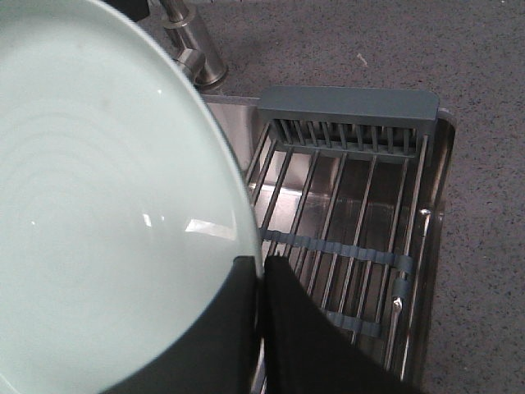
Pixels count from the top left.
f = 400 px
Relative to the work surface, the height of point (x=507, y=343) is 0.0 cm.
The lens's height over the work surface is 33.8 cm.
